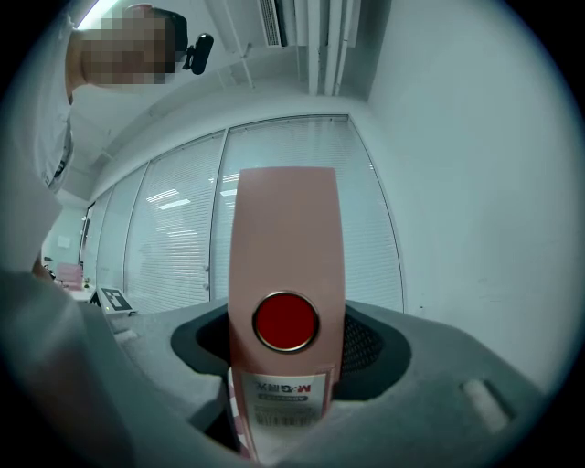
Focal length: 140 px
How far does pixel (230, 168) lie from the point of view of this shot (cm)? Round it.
approx. 90 centimeters
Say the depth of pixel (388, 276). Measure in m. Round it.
approx. 0.63 meters
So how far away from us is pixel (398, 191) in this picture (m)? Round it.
approx. 0.71 meters
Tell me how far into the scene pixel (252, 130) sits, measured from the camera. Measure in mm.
approx. 999 millimeters
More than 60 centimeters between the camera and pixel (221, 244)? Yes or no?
yes
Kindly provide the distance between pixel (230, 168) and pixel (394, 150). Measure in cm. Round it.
approx. 122 centimeters
